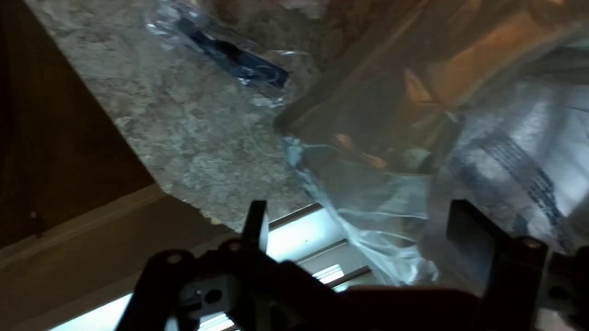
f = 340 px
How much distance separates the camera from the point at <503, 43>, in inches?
Close to 6.9in.

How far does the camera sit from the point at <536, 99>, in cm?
Its depth is about 32.1cm.

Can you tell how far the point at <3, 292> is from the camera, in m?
Around 0.880m.

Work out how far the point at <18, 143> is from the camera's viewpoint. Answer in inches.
36.6in.

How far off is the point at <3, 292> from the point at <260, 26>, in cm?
99.8cm or so.

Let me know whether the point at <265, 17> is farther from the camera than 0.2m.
Yes

